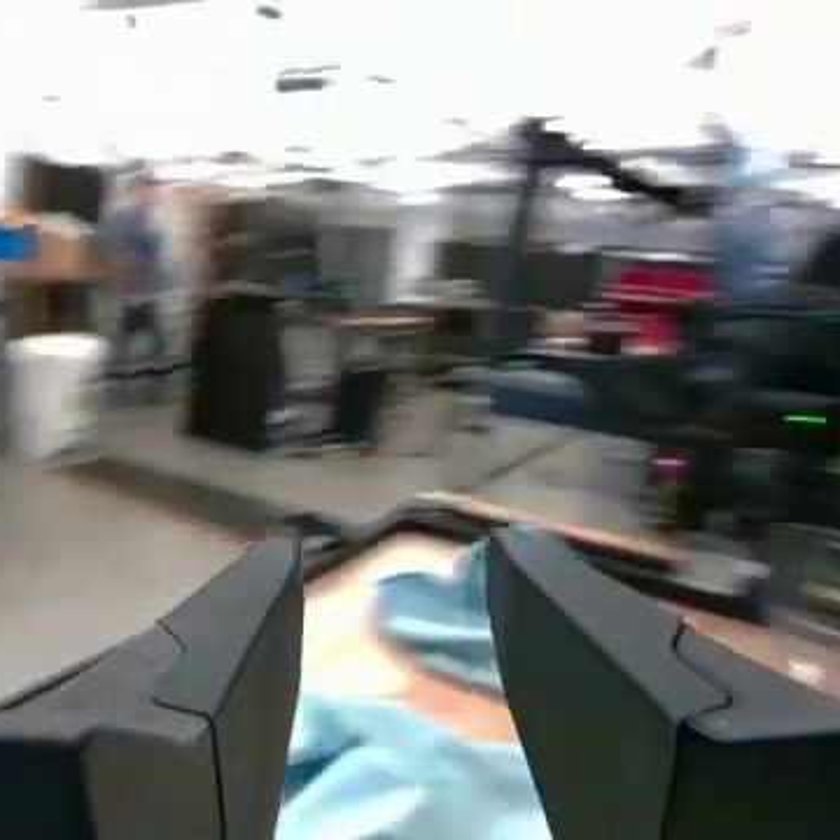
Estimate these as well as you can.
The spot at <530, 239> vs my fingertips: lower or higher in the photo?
higher
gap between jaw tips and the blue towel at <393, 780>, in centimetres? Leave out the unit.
29.2
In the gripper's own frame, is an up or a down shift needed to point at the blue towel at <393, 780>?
down
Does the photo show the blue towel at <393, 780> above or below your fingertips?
below
